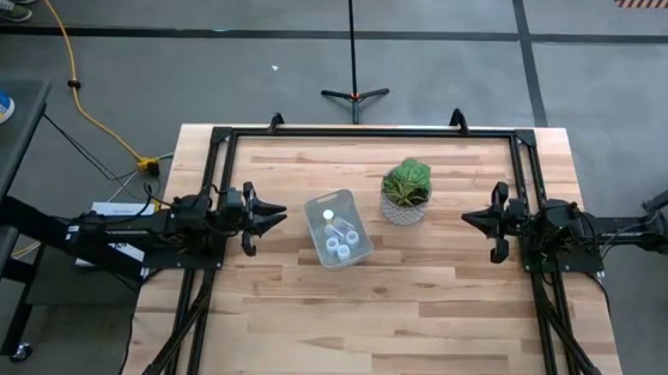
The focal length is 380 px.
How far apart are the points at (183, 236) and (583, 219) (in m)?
0.895
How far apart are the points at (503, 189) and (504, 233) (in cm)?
10.1
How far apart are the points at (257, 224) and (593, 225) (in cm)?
75.3
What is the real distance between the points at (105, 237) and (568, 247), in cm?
109.6
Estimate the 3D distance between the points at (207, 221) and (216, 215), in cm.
4.0
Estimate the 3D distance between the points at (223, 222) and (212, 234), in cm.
4.6
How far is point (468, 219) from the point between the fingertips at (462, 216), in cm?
1.6
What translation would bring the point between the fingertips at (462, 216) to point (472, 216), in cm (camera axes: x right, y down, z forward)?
2.1, 0.0, -0.4
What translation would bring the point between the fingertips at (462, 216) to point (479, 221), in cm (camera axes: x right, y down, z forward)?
3.3, 1.0, -2.0
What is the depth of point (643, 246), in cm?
92.0
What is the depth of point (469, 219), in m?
0.885
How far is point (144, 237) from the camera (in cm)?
90.9
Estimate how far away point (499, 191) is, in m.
0.893
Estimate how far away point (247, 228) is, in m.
0.847
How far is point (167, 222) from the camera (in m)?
0.853
